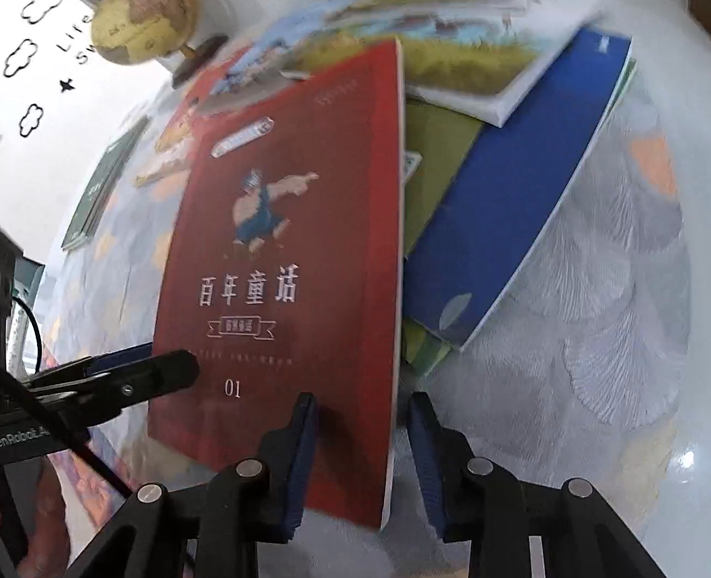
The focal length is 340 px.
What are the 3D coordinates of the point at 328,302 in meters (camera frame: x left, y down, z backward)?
(0.009, 0.005, -0.114)

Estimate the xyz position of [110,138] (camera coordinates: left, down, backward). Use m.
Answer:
(0.626, -0.406, -0.637)

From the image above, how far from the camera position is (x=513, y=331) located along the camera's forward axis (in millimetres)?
103

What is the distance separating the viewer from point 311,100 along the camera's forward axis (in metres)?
0.149

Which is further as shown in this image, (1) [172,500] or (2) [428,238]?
(2) [428,238]

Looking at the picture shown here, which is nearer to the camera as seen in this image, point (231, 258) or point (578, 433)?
point (578, 433)

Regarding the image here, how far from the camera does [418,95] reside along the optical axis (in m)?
0.139

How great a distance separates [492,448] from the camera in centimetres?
9.2

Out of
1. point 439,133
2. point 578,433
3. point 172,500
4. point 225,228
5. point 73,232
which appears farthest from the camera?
point 73,232

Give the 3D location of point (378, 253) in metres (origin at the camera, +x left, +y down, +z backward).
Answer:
(-0.007, -0.011, -0.108)

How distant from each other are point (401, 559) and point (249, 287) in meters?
0.121

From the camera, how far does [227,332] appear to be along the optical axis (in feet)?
0.447

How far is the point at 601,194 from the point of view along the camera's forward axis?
0.102 metres

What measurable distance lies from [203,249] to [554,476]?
0.180 metres

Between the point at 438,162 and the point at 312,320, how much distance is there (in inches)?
3.04

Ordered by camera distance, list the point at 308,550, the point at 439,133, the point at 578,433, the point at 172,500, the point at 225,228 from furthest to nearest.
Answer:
the point at 225,228
the point at 439,133
the point at 308,550
the point at 578,433
the point at 172,500

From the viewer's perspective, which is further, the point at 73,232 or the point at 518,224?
the point at 73,232

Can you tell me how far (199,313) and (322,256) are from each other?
0.241 feet

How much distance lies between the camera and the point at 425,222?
120mm

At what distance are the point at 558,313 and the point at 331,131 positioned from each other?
4.50 inches

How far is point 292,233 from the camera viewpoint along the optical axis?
5.13 inches

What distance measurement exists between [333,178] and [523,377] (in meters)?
0.099

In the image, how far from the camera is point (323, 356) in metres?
0.109
